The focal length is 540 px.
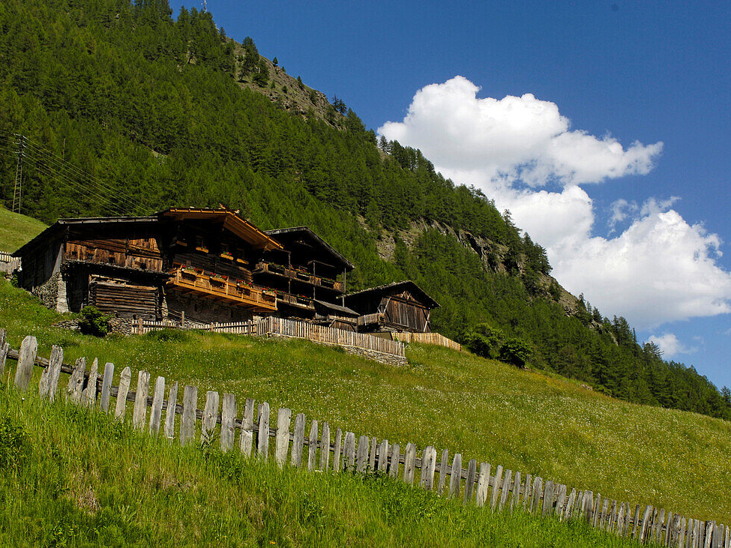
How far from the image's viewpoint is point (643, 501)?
1921cm

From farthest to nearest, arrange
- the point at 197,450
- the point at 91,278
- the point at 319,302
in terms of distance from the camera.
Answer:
the point at 319,302 > the point at 91,278 > the point at 197,450

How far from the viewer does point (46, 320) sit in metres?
31.4

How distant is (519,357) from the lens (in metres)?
63.7

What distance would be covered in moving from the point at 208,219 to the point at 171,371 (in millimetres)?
18616

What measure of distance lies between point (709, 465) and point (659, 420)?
5.88 m

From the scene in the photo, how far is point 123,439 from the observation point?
7426 millimetres

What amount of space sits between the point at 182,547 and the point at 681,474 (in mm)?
25121

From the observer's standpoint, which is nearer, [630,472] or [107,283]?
[630,472]

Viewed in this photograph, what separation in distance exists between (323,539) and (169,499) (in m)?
1.96

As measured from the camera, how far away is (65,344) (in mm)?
25764

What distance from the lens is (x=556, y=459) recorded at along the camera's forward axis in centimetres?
2173

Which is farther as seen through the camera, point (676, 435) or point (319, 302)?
point (319, 302)

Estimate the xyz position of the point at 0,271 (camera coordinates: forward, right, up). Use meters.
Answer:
(40.74, -27.12, 0.21)

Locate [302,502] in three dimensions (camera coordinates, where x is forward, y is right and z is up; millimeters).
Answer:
(7390, -860, -3137)

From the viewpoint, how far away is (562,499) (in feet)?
40.1

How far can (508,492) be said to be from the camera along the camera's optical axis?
11.5m

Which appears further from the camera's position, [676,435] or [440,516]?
[676,435]

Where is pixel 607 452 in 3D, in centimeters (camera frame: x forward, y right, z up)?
(2413, 1102, -813)

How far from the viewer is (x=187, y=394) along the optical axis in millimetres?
8656

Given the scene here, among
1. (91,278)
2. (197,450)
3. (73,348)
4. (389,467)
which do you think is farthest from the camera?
(91,278)

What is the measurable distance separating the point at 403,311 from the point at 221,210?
92.4 feet

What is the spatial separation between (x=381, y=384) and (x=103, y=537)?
2504 cm
